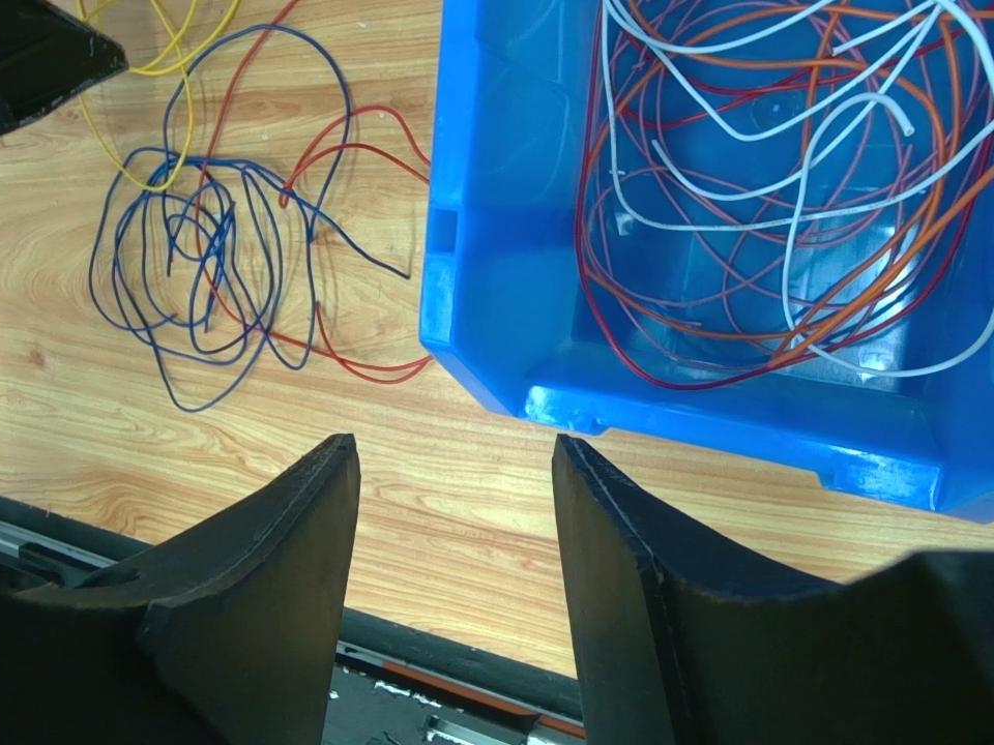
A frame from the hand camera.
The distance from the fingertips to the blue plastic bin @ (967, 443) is 14 cm.
